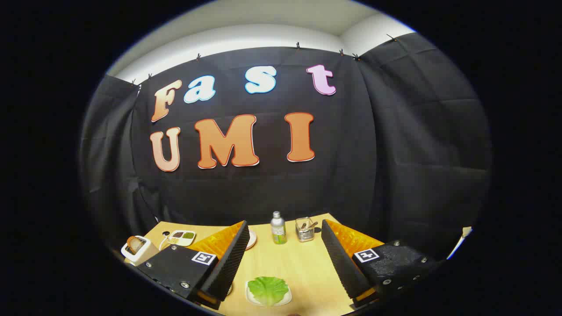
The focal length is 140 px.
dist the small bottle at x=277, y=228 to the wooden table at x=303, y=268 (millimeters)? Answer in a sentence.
The direct distance between the small bottle at x=277, y=228 and the wooden table at x=303, y=268 works out to 225 mm.
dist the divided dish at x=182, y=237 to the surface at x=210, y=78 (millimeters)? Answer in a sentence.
The direct distance between the divided dish at x=182, y=237 and the surface at x=210, y=78 works out to 1132 mm.
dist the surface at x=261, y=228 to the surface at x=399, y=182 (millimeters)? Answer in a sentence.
The direct distance between the surface at x=261, y=228 and the surface at x=399, y=182 works out to 879 mm.
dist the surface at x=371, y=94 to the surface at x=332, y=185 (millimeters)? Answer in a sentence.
The direct distance between the surface at x=371, y=94 and the surface at x=332, y=185 works out to 765 mm.
